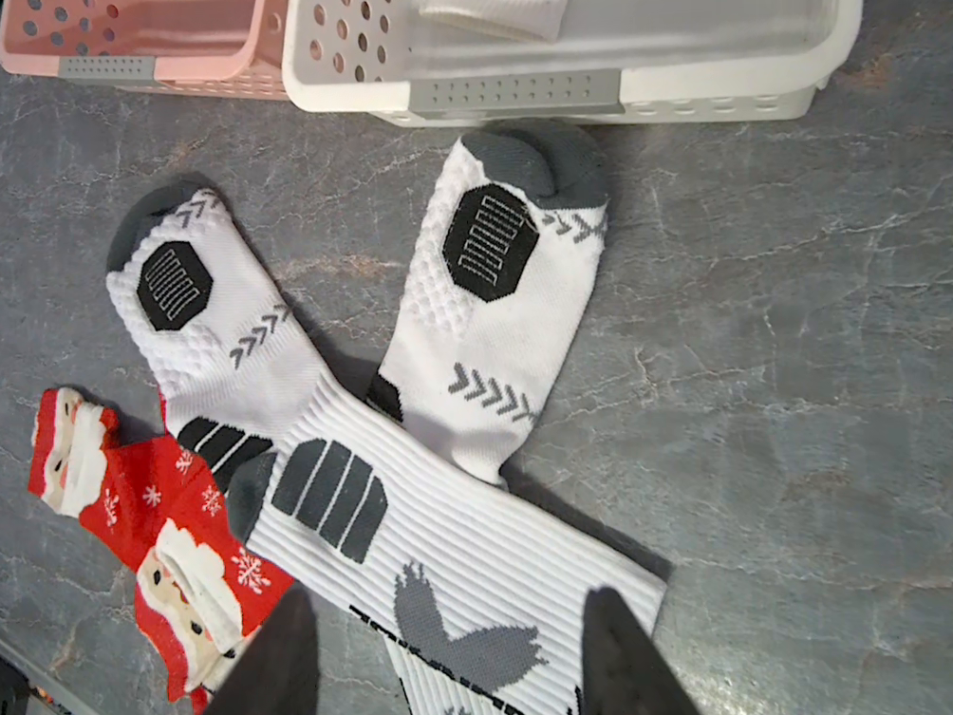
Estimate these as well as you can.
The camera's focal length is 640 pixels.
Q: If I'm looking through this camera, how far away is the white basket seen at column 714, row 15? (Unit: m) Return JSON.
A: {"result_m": 0.270}
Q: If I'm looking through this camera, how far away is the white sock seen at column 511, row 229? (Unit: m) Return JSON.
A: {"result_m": 0.299}
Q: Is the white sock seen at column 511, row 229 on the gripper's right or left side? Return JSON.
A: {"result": "right"}
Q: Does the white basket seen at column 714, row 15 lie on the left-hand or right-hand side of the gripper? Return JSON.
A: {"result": "right"}
